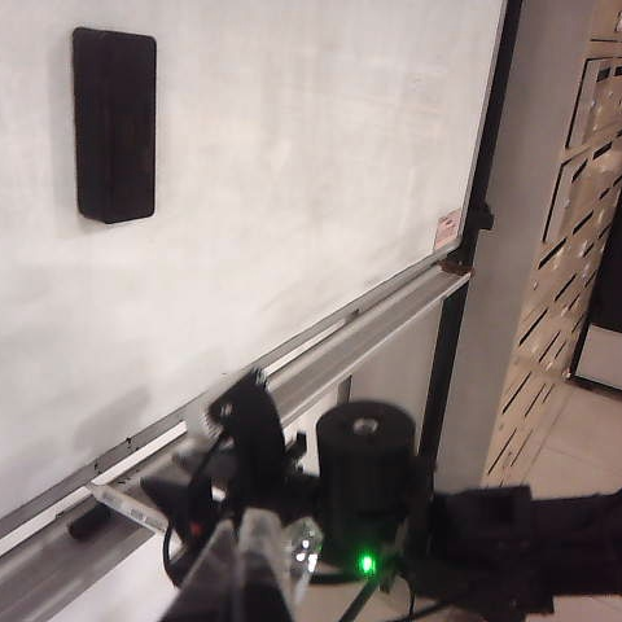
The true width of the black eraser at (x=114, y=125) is 5.3 centimetres.
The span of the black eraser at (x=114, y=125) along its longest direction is 12.3 centimetres.
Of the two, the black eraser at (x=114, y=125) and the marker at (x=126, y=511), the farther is the marker.
